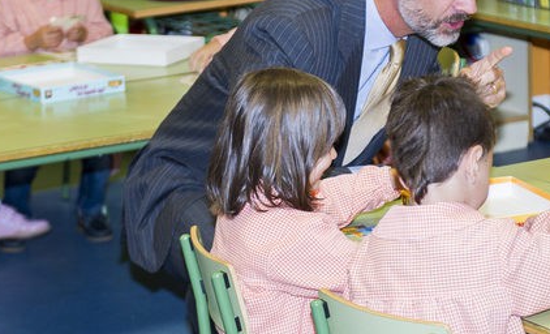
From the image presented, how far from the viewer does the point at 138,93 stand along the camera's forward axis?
4.31m

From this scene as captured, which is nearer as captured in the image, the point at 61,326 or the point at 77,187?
the point at 61,326

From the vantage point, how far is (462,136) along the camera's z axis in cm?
244

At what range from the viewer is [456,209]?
240cm

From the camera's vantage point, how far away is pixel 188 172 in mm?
3364

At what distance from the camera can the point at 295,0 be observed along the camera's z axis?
126 inches

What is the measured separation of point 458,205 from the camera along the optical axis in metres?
2.41

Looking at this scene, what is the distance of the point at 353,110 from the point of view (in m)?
3.37

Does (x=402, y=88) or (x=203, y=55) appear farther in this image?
(x=203, y=55)

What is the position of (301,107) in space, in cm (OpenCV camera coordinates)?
(5, -11, 269)

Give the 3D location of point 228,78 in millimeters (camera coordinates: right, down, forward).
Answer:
(-101, -193, 3237)

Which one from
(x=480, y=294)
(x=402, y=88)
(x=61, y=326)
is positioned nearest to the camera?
(x=480, y=294)

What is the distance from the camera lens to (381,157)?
143 inches

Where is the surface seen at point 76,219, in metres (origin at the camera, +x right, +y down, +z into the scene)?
(-0.72, 0.19, 5.44)

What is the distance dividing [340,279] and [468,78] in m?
0.71

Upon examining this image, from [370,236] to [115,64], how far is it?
7.37 feet

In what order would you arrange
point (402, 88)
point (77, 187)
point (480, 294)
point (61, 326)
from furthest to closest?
point (77, 187) → point (61, 326) → point (402, 88) → point (480, 294)

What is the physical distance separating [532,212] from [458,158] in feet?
1.62

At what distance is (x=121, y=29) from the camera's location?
18.1 feet

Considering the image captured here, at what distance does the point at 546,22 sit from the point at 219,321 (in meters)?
2.56

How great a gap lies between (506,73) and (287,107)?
361 cm

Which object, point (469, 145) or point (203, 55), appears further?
point (203, 55)

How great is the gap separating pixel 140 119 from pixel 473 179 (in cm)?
170
